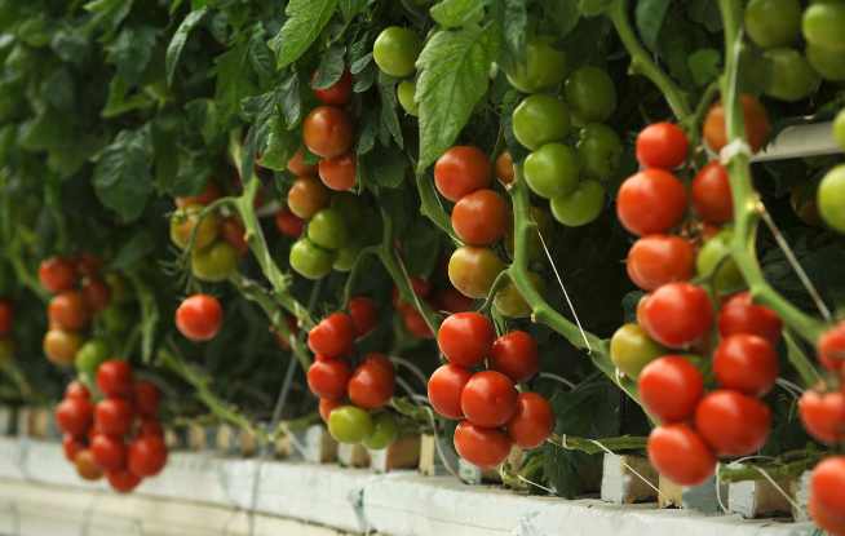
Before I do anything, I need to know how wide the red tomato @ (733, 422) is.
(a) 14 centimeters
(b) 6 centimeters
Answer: b
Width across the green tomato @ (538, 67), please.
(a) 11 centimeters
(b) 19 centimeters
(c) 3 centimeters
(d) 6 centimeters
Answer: d
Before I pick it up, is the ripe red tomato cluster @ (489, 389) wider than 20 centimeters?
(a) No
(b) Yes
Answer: a
